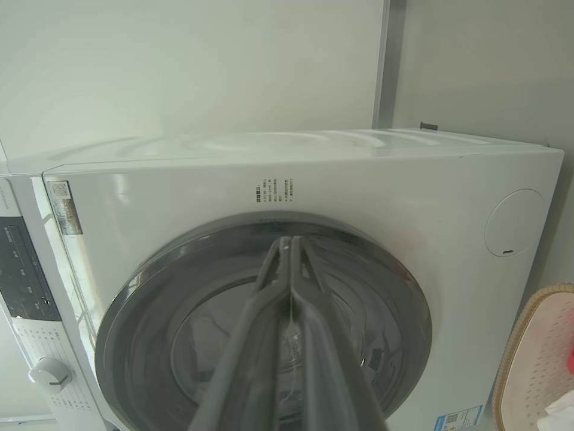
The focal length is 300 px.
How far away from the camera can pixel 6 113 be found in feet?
2.902

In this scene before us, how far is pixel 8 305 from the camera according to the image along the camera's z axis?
18.26 inches

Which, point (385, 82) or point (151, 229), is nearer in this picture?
point (151, 229)

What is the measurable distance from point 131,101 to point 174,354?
2.532 ft

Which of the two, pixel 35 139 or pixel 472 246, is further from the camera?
pixel 35 139

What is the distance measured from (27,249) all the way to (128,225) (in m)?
0.190

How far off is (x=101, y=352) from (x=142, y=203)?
217mm

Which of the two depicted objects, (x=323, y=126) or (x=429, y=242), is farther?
(x=323, y=126)

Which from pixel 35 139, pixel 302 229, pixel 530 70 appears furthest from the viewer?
pixel 35 139

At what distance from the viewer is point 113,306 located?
1.267 ft

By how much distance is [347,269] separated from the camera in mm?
401

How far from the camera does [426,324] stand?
43.2 centimetres

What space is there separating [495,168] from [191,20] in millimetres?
856

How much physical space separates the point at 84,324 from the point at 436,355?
1.905 feet

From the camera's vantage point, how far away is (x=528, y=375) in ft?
1.229

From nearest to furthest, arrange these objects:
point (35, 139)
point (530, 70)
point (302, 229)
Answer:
point (302, 229), point (530, 70), point (35, 139)

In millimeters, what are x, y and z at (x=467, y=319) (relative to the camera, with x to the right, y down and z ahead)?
(309, 177, 472)

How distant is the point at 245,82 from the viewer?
36.47 inches

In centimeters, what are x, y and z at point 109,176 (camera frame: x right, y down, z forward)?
(-20.8, -4.5, 36.0)

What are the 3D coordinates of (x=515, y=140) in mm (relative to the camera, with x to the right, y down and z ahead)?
(429, -141, 534)

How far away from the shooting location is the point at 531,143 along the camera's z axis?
0.498m

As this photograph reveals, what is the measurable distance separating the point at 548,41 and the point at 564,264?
0.368m

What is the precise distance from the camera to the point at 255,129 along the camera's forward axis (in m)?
0.976
